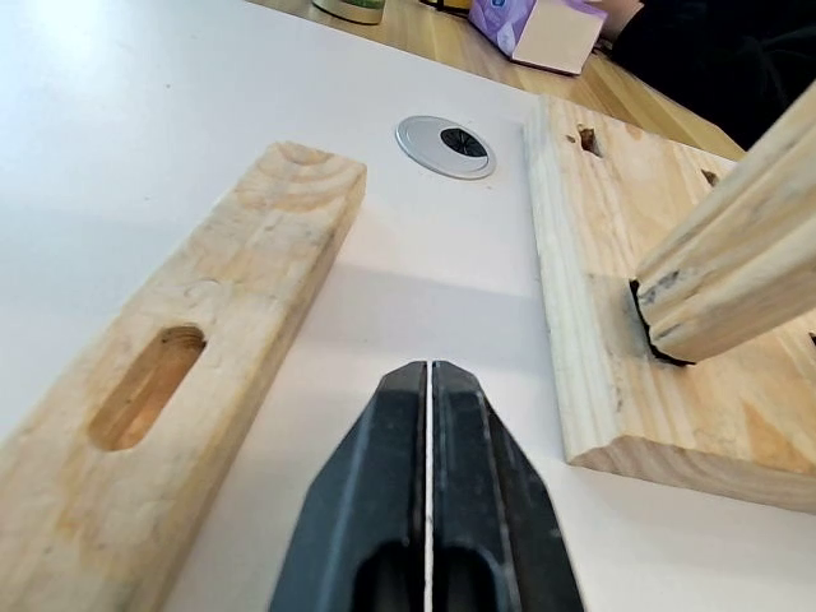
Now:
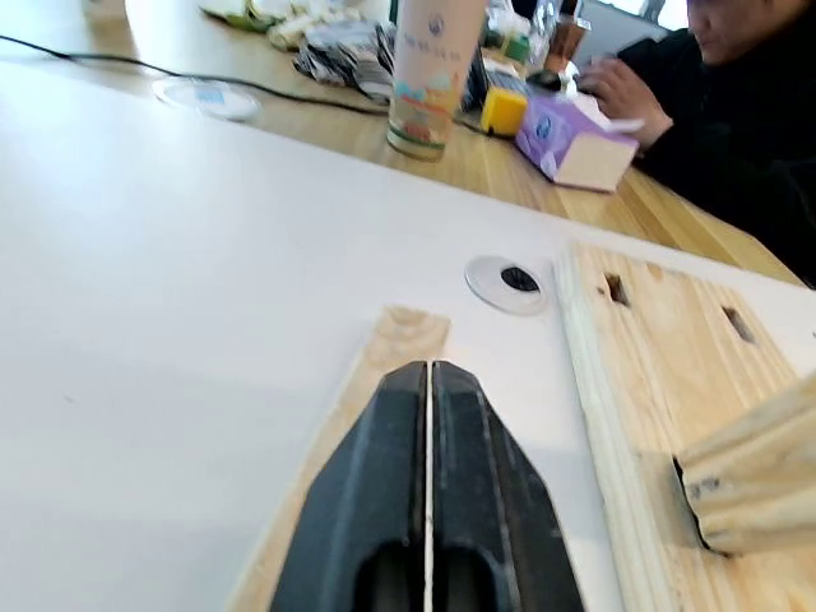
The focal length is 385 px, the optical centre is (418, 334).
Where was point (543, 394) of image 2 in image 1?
[484, 257]
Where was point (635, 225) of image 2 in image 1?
[600, 108]
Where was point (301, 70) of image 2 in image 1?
out of view
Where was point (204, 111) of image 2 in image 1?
out of view
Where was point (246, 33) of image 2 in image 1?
out of view
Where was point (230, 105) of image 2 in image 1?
out of view
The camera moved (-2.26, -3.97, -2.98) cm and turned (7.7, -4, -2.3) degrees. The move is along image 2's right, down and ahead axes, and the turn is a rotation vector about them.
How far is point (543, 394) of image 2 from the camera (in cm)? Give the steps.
Match in image 1: (484, 257)
Lens distortion: small
With the camera's turn undone = (484, 257) rotated by (-7.7, 4, 2.3) degrees = (513, 312)
Disparity in y = 312 - 394 = -82 px
Pixels from centre = 312 - 334 = -22 px
Depth = (focal length × move down - pixels from centre × move ahead) / disparity = (385 × (-3.97) - (-22) × (-2.98)) / (-82) = (-1528.45 - 65.56) / (-82) = -1594.01 / (-82) = 19.4 cm
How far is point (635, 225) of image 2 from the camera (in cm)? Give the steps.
Match in image 1: (600, 108)
Lens distortion: small
With the camera's turn undone = (600, 108) rotated by (-7.7, 4, 2.3) degrees = (628, 174)
Disparity in y = 174 - 225 = -51 px
Pixels from centre = 174 - 334 = -160 px
Depth = (focal length × move down - pixels from centre × move ahead) / disparity = (385 × (-3.97) - (-160) × (-2.98)) / (-51) = (-1528.45 - 476.8) / (-51) = -2005.25 / (-51) = 39.3 cm
